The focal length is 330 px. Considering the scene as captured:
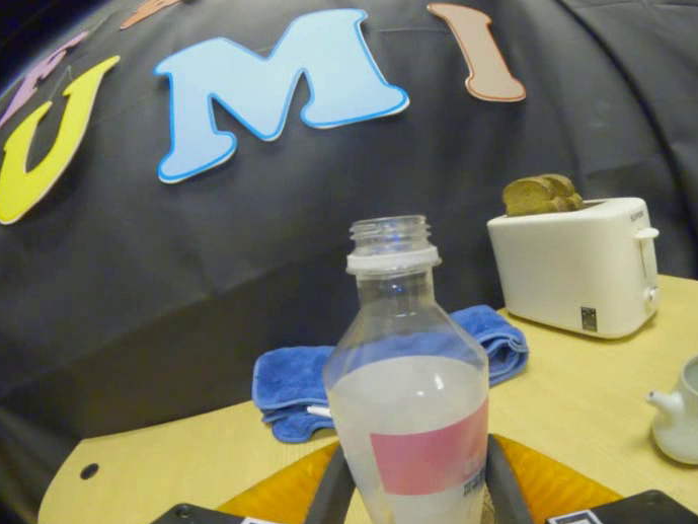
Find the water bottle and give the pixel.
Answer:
[408,402]

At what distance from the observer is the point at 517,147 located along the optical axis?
43.5cm

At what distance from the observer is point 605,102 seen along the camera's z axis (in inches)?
15.35

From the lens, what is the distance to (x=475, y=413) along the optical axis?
0.283 ft

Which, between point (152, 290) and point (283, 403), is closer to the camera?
point (283, 403)

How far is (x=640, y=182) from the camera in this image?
1.296 feet

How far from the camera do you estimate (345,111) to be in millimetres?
435

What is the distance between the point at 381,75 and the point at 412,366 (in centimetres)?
50.9

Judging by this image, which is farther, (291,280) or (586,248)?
(291,280)

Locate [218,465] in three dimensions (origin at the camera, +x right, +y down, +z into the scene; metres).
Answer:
(-0.167, 0.252, 0.280)

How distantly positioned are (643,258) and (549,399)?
0.668 ft

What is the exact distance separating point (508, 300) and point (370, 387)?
15.75 inches

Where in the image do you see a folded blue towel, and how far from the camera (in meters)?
(294, 380), 0.364 meters

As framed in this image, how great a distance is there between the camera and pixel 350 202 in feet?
1.434

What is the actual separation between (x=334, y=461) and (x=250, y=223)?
383 mm

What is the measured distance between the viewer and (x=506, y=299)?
424 millimetres

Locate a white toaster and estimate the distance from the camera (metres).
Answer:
(578, 263), 0.283 metres

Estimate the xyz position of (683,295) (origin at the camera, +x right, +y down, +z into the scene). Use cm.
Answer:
(47.6, 3.5, 27.4)

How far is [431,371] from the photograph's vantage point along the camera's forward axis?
8.7cm
